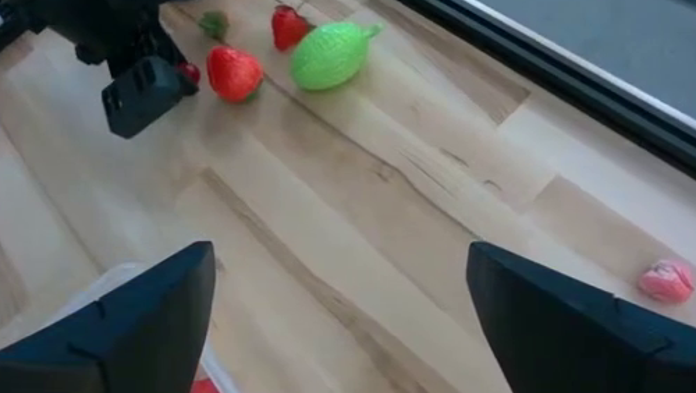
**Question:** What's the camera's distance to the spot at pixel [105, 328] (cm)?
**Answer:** 6.2 centimetres.

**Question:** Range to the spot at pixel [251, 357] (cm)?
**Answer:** 31.1 centimetres.

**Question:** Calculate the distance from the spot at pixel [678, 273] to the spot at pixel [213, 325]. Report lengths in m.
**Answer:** 0.298 metres.

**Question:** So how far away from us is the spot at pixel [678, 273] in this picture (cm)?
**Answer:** 28.4 centimetres.

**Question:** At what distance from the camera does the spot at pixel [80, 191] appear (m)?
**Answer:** 0.379 metres.

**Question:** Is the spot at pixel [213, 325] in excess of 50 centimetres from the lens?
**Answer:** No.

